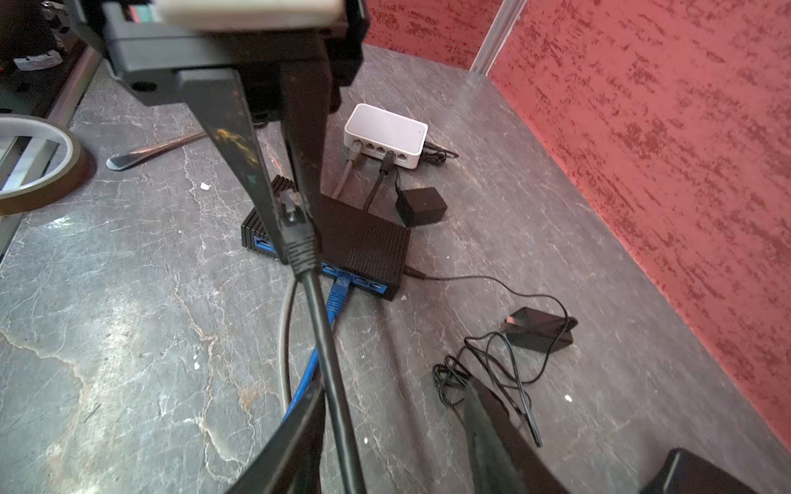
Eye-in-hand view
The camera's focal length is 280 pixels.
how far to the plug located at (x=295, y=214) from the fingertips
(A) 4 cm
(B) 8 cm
B

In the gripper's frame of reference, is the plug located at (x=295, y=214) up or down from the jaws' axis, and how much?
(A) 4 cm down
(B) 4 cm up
B

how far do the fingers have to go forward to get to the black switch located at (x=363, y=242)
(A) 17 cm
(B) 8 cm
A

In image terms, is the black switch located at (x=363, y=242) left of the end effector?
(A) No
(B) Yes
B

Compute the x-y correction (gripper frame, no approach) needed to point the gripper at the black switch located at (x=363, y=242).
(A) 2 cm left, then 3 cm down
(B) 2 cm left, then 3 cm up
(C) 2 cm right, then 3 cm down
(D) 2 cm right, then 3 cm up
A

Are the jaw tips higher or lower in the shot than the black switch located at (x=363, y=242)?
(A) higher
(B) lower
B

